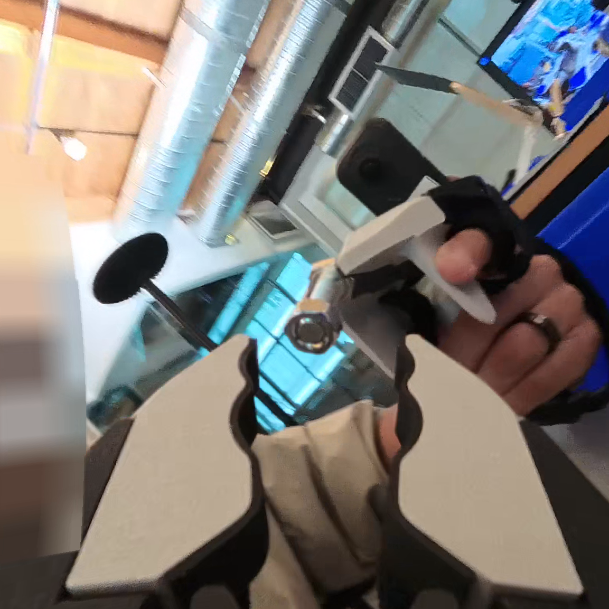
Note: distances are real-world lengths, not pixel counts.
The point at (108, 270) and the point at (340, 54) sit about 148.3 inches from each other.
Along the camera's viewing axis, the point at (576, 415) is 8.1 inches out.
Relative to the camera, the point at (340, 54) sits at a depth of 182.1 inches.
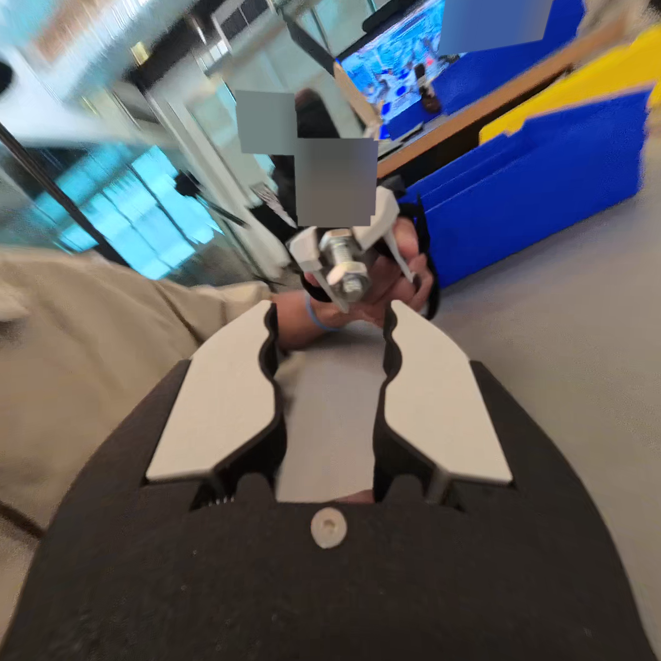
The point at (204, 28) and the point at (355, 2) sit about 79.2 inches from each other.
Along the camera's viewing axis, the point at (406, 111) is 54.7 inches out.
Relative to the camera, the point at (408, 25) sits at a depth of 115.6 inches.
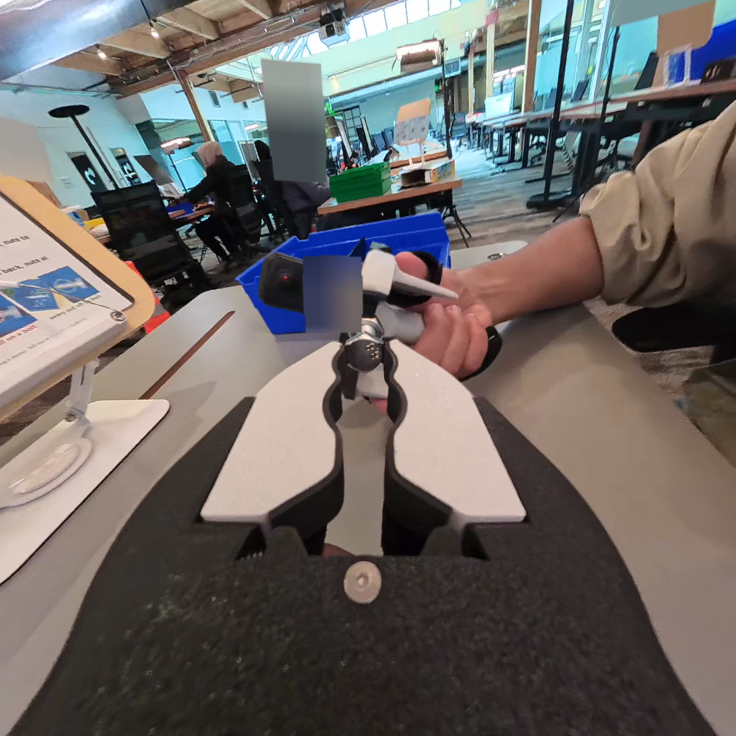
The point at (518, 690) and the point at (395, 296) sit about 7.5 inches from each other.
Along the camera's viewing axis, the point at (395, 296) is 8.1 inches out.
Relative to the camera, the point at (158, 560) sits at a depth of 2.2 inches.
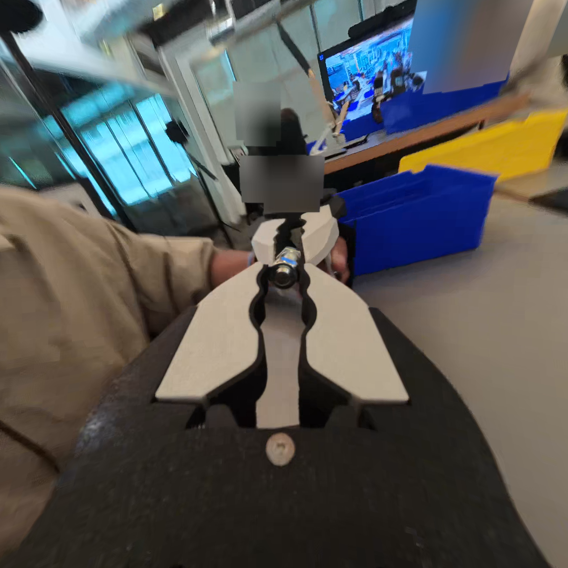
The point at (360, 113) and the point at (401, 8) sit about 39.8 inches from each other.
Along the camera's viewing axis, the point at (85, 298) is 13.3 inches out.
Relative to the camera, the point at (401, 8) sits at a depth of 106.6 inches.
